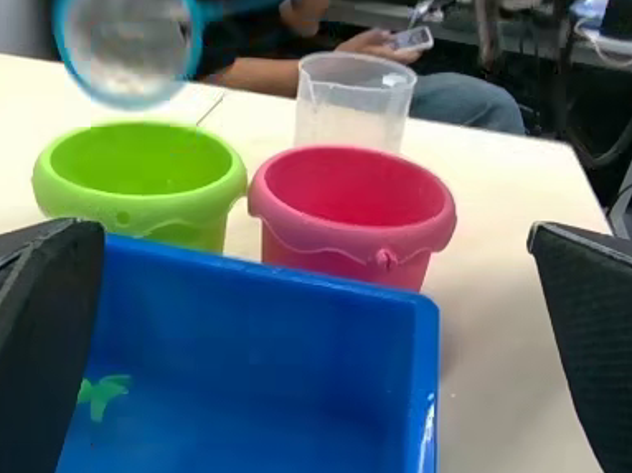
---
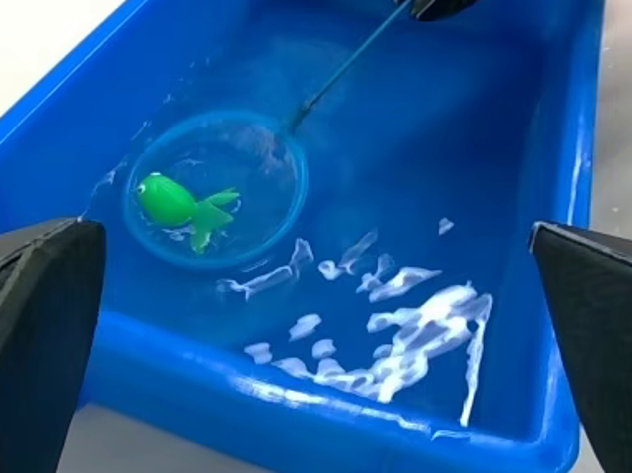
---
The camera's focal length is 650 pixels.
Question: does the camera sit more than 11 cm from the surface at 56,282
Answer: no

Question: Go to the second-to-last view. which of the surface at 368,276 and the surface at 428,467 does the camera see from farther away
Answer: the surface at 368,276

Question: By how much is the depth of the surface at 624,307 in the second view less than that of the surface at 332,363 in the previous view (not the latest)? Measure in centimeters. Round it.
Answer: 24 cm

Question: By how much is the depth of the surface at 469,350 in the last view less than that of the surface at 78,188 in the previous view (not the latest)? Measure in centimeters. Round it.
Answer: 10 cm

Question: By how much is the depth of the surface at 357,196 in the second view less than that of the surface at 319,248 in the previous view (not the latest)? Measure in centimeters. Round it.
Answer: 5 cm

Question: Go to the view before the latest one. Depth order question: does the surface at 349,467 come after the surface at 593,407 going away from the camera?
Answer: yes

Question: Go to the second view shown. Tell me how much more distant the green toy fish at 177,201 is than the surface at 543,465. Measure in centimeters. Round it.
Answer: roughly 10 cm

